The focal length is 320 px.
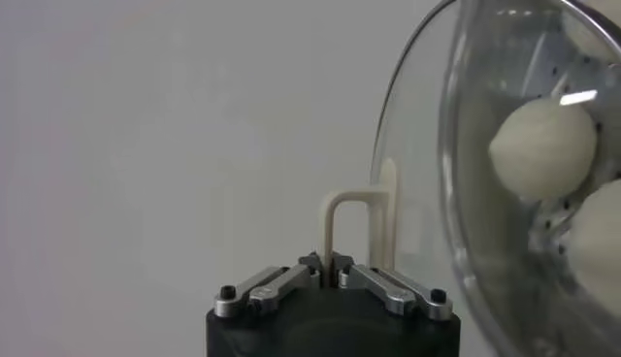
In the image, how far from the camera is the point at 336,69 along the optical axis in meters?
0.48

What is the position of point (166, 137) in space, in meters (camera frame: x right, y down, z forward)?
(-0.217, -0.070, 0.480)

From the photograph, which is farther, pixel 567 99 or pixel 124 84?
pixel 124 84

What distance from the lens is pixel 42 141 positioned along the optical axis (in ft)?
1.54

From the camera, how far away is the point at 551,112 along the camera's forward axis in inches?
8.98

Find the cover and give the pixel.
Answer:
[427,195]

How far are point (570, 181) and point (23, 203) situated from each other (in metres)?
0.66

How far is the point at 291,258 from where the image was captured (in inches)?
19.12

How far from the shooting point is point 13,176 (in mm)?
472

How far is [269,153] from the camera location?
485mm

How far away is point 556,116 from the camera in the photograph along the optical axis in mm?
225

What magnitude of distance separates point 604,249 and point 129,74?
554 millimetres

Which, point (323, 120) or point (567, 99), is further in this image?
point (323, 120)

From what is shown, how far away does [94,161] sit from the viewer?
0.47 m

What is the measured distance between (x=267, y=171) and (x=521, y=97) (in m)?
0.33

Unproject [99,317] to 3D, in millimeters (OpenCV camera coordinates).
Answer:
(-324, 205, 487)

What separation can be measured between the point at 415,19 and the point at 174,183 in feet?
1.46
